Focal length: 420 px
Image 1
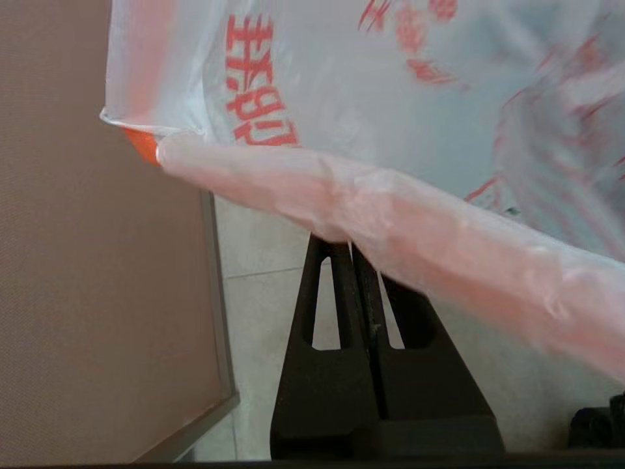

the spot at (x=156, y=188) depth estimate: 45.8 cm.
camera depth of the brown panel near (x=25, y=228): 26.0 cm.
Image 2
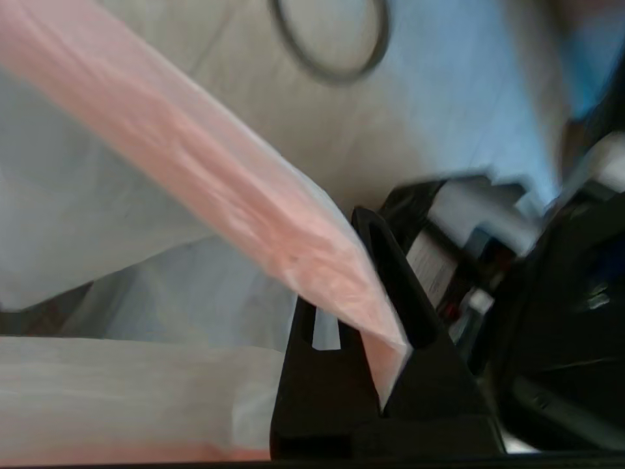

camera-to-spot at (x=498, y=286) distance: 50.9 cm.
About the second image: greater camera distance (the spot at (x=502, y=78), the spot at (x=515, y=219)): The spot at (x=502, y=78).
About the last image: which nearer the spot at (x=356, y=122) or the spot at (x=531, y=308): The spot at (x=531, y=308).
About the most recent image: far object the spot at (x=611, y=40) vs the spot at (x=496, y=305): The spot at (x=611, y=40).
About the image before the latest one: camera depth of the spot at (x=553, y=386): 60.7 cm.
